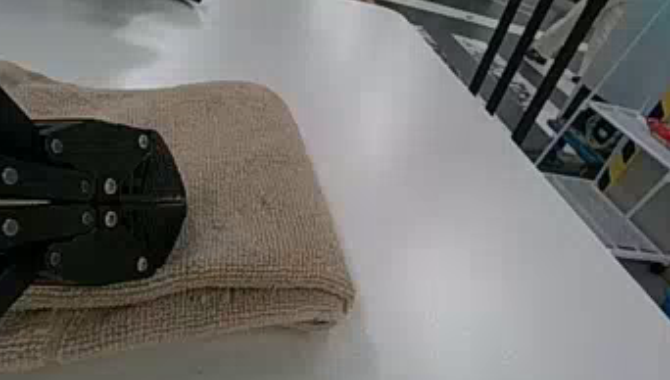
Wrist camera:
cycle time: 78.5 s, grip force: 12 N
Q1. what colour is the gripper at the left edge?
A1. The gripper is black.

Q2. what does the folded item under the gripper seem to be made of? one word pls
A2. Fabric

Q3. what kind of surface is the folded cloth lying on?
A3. a smooth white tabletop

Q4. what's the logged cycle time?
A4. The cycle time is 78.5 s.

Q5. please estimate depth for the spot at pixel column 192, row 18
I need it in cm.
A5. Around 48.4 centimetres.

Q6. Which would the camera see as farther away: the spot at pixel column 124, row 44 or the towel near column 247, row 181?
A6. The farther one is the spot at pixel column 124, row 44.

